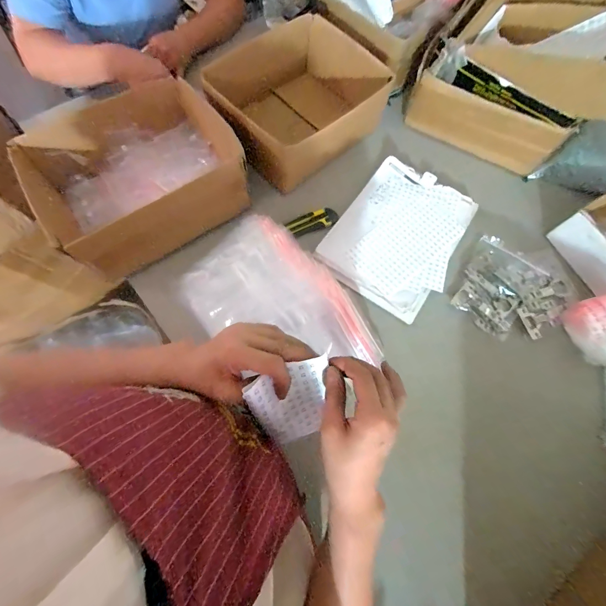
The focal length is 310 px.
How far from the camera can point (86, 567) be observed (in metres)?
0.164

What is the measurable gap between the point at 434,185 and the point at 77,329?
3.715 feet

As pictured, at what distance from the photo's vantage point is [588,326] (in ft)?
1.734

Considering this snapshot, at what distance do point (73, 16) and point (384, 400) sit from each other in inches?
41.02

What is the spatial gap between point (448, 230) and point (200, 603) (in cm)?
66.6

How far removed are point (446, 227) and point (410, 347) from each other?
27.1cm

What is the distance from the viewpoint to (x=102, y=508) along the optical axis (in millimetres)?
188

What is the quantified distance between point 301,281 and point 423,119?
0.506 meters

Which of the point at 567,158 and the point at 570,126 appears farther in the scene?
the point at 567,158

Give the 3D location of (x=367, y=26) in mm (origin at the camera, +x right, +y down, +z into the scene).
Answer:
(145, -626, 706)

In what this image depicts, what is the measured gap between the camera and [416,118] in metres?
0.726

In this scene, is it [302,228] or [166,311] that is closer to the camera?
[166,311]

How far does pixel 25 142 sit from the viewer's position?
0.555 m

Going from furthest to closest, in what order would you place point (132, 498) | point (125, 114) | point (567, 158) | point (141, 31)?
point (141, 31)
point (567, 158)
point (125, 114)
point (132, 498)

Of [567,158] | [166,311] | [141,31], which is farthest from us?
[141,31]

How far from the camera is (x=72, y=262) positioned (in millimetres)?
807

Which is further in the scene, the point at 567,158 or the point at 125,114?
the point at 567,158

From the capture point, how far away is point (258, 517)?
25.5cm

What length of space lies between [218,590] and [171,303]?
0.436m

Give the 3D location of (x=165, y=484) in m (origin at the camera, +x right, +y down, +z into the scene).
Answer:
(-0.100, 0.132, 0.227)

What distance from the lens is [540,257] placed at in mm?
652

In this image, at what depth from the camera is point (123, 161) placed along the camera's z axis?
632mm

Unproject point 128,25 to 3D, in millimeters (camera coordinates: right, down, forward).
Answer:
(-446, -711, 799)
